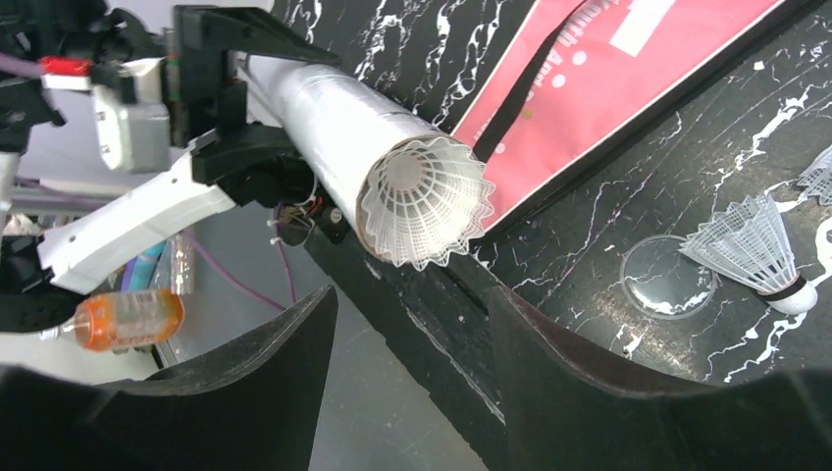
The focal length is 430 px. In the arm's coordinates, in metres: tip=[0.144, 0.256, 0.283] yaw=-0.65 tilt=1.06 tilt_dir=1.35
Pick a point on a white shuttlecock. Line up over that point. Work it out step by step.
White shuttlecock: pixel (738, 244)
Spot straight below the gripper: (602, 275)
Gap right in the image ≈ 0.096 m
Gap up in the image ≈ 0.024 m
Image right, in the arm's axes = (cos(yaw), sin(yaw)) = (cos(-0.65), sin(-0.65)) = (0.796, -0.605)
Image up, in the arm's axes = (-sin(yaw), cos(yaw)) = (0.605, 0.796)
Move = gap right × image right + gap up × image up = 0.096 × (0.796, -0.605) + 0.024 × (0.605, 0.796) = (0.091, -0.039) m
Goal = tip + move = (0.144, 0.256) + (0.091, -0.039) = (0.235, 0.217) m
Distance to move = √(0.091² + (-0.039)²) = 0.099 m
Lined up to begin with (within 0.02 m)? 0.099 ≥ 0.02, so no
